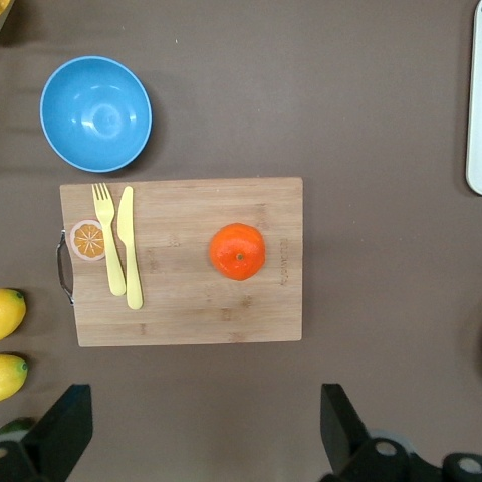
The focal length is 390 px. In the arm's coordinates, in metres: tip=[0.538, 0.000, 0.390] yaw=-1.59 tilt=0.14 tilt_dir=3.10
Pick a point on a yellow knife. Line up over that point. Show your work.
Yellow knife: pixel (125, 213)
Where the gripper would land: (224, 232)
Offset right in the image ≈ -0.136 m
Offset up in the image ≈ 0.020 m
Image right, in the arm's axes = (cos(yaw), sin(yaw)) = (cos(-1.59), sin(-1.59)) = (-0.019, -1.000)
Image up, in the arm's axes = (-sin(yaw), cos(yaw)) = (1.000, -0.019)
Move = offset right × image right + offset up × image up = -0.136 × (-0.019, -1.000) + 0.020 × (1.000, -0.019) = (0.023, 0.136) m
Goal = tip + move = (0.538, 0.000) + (0.023, 0.136) = (0.561, 0.136) m
Distance to move = √(0.023² + 0.136²) = 0.138 m
Already lined up (within 0.02 m)? 0.138 ≥ 0.02, so no
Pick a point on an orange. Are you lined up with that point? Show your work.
Orange: pixel (236, 248)
Where the gripper would land: (224, 232)
Offset right in the image ≈ 0.014 m
Offset up in the image ≈ -0.018 m
Image right, in the arm's axes = (cos(yaw), sin(yaw)) = (cos(-1.59), sin(-1.59)) = (-0.019, -1.000)
Image up, in the arm's axes = (-sin(yaw), cos(yaw)) = (1.000, -0.019)
Move = offset right × image right + offset up × image up = 0.014 × (-0.019, -1.000) + (-0.018) × (1.000, -0.019) = (-0.018, -0.014) m
Goal = tip + move = (0.538, 0.000) + (-0.018, -0.014) = (0.520, -0.014) m
Distance to move = √((-0.018)² + (-0.014)²) = 0.023 m
Lined up (within 0.02 m)? 0.023 ≥ 0.02, so no
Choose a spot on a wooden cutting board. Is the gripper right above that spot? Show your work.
Wooden cutting board: pixel (194, 306)
Where the gripper would land: (224, 232)
Offset right in the image ≈ -0.048 m
Offset up in the image ≈ -0.117 m
Image right, in the arm's axes = (cos(yaw), sin(yaw)) = (cos(-1.59), sin(-1.59)) = (-0.019, -1.000)
Image up, in the arm's axes = (-sin(yaw), cos(yaw)) = (1.000, -0.019)
Move = offset right × image right + offset up × image up = -0.048 × (-0.019, -1.000) + (-0.117) × (1.000, -0.019) = (-0.116, 0.050) m
Goal = tip + move = (0.538, 0.000) + (-0.116, 0.050) = (0.422, 0.050) m
Distance to move = √((-0.116)² + 0.050²) = 0.126 m
Lined up (within 0.02 m)? 0.126 ≥ 0.02, so no
